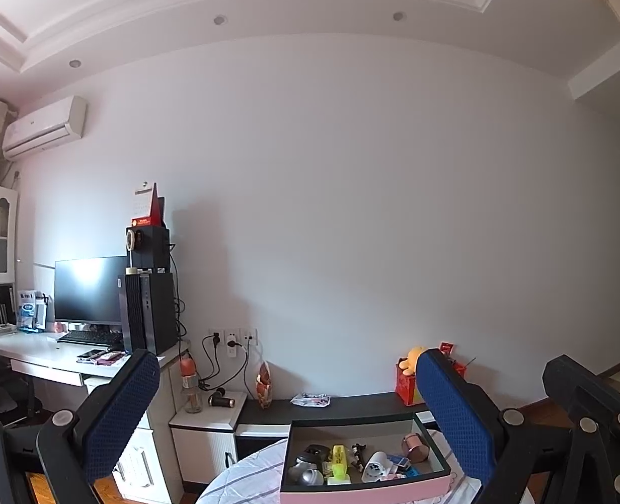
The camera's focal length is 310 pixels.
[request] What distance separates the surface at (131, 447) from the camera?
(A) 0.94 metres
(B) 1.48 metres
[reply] A
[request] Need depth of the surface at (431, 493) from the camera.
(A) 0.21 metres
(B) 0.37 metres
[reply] B
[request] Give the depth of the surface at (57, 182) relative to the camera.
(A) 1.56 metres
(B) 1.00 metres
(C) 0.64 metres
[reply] A
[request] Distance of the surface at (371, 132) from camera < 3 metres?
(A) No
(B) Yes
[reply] B
